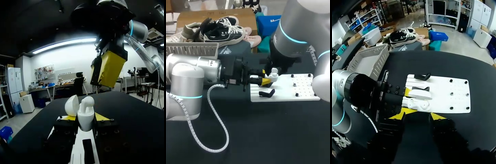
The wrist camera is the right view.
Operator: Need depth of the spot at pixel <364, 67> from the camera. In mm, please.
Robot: 445mm.
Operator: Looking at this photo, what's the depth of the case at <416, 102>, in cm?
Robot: 14.0cm.
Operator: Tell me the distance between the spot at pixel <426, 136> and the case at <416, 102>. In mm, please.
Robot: 191mm.
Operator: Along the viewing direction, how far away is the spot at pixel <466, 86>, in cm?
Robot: 27.0cm.
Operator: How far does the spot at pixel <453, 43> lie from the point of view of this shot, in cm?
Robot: 153.1cm.
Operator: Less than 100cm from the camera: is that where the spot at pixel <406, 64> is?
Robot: Yes.
